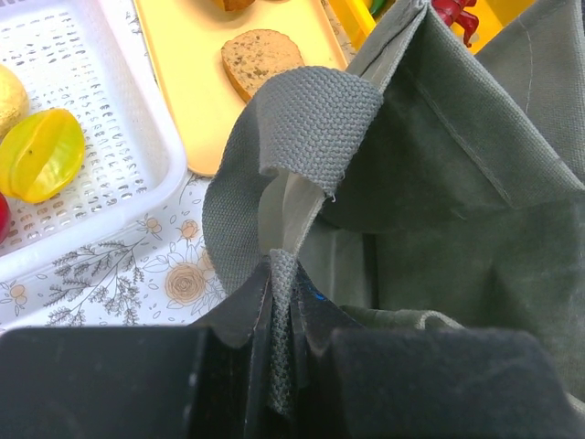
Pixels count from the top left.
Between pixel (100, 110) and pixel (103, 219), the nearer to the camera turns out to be pixel (103, 219).
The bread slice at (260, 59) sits 406 mm from the camera.
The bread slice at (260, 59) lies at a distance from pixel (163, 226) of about 216 mm.
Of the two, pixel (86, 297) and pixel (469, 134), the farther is pixel (86, 297).
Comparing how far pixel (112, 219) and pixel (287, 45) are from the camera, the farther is pixel (287, 45).
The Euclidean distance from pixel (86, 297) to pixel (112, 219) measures 125 mm.
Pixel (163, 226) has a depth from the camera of 370 mm.
